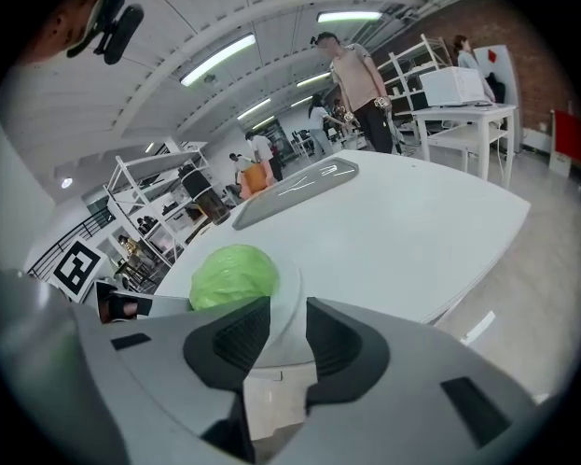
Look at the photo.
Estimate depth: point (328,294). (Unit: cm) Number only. 12.5
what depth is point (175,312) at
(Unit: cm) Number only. 11.8
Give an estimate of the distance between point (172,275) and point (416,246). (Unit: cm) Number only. 58.2
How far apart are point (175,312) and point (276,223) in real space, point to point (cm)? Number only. 22.2
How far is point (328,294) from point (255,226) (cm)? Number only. 24.7
